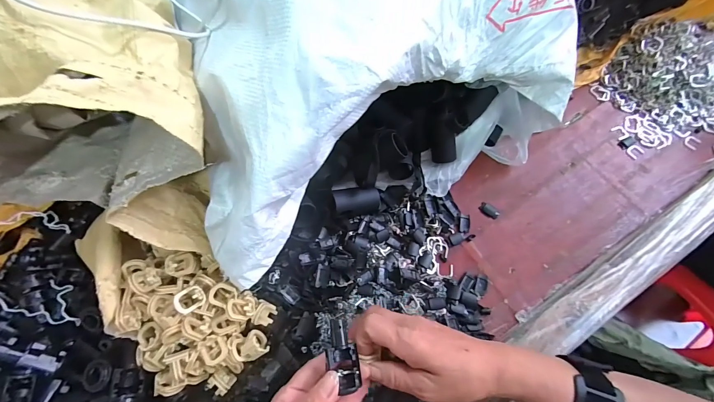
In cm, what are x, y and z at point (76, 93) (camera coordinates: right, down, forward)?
(-17.7, -6.8, 19.2)

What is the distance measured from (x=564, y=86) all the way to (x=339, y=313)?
0.34 m

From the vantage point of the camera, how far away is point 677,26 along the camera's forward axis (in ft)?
1.48

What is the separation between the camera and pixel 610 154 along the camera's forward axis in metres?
0.42

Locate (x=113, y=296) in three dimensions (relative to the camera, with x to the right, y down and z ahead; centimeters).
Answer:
(-22.5, 8.8, 28.0)

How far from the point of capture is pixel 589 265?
0.36 m

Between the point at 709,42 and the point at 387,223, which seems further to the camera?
the point at 709,42

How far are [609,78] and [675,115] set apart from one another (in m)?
0.10

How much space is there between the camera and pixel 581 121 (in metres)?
0.44

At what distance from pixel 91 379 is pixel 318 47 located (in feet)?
1.15

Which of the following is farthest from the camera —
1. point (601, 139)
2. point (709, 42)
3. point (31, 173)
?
point (709, 42)

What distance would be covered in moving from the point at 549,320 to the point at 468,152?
21.1cm

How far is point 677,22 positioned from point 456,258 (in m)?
0.50

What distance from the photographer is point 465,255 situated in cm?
36.9

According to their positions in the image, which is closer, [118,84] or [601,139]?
[118,84]

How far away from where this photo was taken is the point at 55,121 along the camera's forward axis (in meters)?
0.27

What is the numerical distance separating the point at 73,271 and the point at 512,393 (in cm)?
44.6

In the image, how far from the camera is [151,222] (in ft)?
0.94

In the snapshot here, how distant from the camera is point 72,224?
1.136 feet

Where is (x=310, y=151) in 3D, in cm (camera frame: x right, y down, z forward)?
(-3.4, -3.6, 22.2)

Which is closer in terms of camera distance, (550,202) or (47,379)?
(47,379)

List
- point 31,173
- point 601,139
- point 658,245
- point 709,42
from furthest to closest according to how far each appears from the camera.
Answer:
point 709,42
point 601,139
point 658,245
point 31,173

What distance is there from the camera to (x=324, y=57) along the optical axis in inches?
8.27
